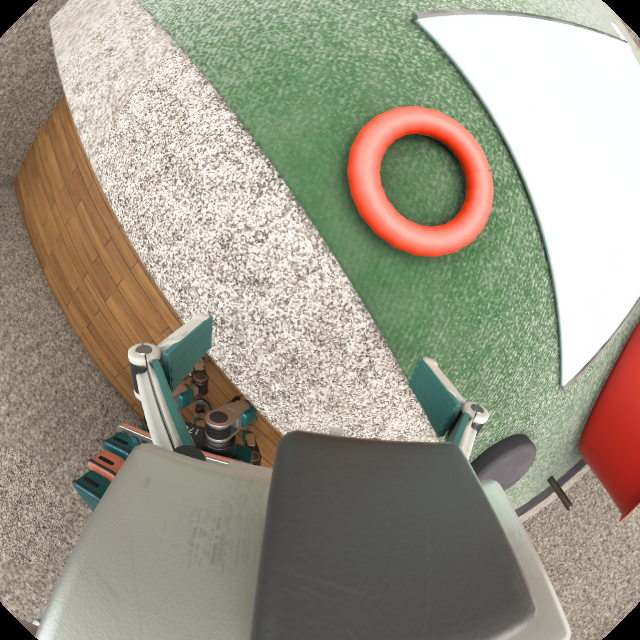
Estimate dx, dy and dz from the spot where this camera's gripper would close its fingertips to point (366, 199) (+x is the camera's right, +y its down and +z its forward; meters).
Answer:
(0.037, -0.112, 0.005)

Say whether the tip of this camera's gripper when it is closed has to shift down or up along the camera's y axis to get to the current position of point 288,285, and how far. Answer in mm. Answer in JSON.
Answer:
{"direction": "up", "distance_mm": 54}

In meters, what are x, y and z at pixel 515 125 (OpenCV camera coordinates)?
(0.200, -0.199, 0.154)

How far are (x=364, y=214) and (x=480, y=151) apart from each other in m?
0.124

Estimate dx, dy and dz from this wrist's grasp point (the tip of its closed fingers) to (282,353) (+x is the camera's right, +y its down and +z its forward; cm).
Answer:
(-3.5, 1.1, 8.4)

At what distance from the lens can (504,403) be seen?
278 mm

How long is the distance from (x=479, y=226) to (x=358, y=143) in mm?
121

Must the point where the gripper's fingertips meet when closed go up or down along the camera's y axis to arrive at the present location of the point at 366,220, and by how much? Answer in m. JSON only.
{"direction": "up", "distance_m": 0.101}

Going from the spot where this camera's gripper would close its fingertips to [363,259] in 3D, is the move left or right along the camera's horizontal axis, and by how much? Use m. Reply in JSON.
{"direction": "right", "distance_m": 0.040}

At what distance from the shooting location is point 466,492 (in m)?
0.026

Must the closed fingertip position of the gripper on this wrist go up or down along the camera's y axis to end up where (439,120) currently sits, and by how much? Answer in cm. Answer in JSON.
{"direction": "up", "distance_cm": 18.5}

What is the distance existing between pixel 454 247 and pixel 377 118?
12.3 cm

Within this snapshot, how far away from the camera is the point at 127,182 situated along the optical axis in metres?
0.189

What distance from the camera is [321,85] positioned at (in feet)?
0.524

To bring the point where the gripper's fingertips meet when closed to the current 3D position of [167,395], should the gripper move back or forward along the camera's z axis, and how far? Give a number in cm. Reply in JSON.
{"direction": "back", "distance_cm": 8.9}

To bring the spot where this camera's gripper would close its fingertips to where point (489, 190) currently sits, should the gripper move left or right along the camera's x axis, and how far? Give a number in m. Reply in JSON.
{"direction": "right", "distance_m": 0.149}

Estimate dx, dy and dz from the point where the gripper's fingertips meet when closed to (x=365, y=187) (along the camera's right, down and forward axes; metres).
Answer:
(0.036, -0.121, 0.001)

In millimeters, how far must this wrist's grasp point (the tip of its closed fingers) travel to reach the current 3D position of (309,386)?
110

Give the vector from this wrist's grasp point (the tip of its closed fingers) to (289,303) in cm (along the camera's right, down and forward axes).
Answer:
(-2.6, -3.8, 6.6)

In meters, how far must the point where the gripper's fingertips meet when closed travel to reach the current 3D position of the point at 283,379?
0.109
